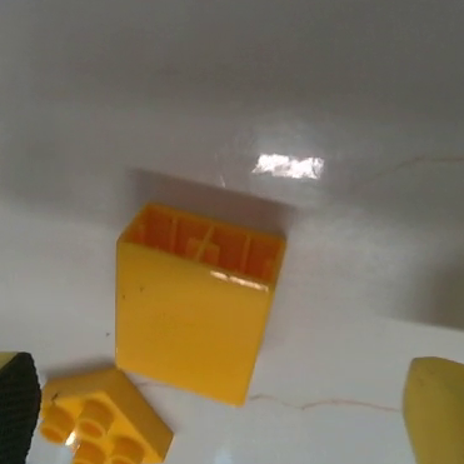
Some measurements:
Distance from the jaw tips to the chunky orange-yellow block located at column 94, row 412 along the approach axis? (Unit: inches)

Approx. 1.0 inches.

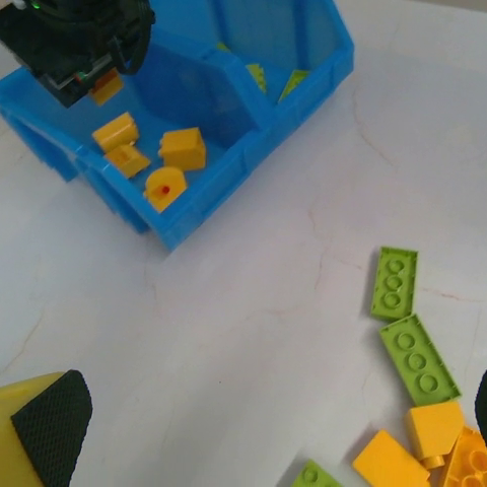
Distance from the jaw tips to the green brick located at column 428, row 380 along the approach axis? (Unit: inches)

Approx. 5.6 inches.

